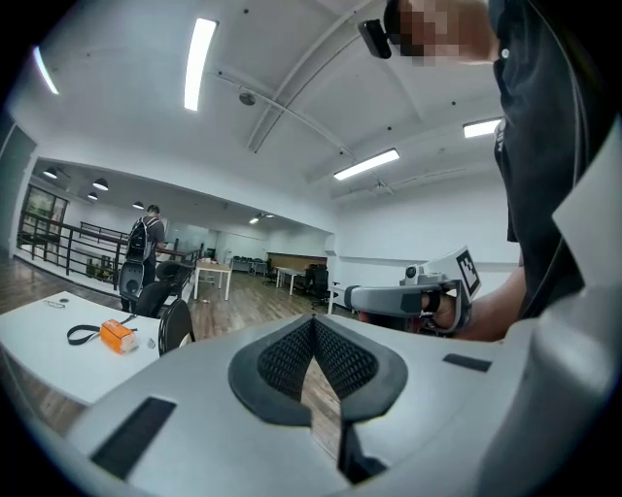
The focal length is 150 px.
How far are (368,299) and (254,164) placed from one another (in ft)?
11.606

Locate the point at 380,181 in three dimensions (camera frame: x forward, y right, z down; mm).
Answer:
(2712, 1430, -1286)

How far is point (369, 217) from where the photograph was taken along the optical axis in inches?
140.70

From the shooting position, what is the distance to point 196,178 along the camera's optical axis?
7.203ft

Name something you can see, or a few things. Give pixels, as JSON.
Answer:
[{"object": "black strap", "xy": [85, 333]}]

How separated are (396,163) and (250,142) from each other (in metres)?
2.982

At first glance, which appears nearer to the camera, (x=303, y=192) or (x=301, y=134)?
(x=301, y=134)

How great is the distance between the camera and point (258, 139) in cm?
250.6

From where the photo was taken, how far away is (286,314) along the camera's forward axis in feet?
9.626

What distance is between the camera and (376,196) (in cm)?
348.8

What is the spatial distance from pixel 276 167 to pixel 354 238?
2.689 meters

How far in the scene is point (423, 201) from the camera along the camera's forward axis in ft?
8.418

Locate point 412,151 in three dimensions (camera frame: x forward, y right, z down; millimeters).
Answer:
(2059, 1823, -1646)

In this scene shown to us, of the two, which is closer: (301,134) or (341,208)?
(301,134)

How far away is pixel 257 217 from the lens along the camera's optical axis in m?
6.155

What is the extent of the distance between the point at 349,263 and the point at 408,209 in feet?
6.727

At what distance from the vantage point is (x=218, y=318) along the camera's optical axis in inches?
82.50

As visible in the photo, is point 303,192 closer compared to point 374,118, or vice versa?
point 374,118
